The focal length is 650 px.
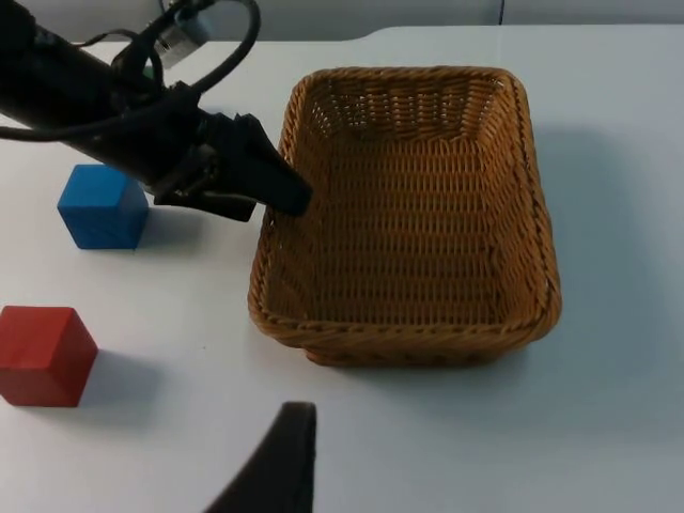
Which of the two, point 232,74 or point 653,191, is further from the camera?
point 232,74

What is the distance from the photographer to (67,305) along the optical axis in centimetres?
50.8

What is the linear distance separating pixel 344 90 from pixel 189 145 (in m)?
0.23

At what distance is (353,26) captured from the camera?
802 mm

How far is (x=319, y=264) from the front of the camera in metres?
0.51

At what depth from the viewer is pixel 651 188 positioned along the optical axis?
552mm

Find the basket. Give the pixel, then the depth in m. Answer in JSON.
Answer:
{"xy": [407, 213], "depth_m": 0.545}

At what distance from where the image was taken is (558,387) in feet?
1.42

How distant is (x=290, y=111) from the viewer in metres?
0.54

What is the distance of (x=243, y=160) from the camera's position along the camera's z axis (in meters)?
0.40

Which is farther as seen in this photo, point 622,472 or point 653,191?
point 653,191

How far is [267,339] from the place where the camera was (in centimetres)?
47.3

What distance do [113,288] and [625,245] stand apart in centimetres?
40.3

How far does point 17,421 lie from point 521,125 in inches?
16.70

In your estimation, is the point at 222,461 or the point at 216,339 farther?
the point at 216,339

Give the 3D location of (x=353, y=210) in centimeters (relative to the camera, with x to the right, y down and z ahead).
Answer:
(1.0, -5.6, 55.2)

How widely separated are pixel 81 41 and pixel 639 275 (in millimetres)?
732

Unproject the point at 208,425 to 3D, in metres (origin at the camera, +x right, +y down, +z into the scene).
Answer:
(-0.087, 0.099, 0.430)
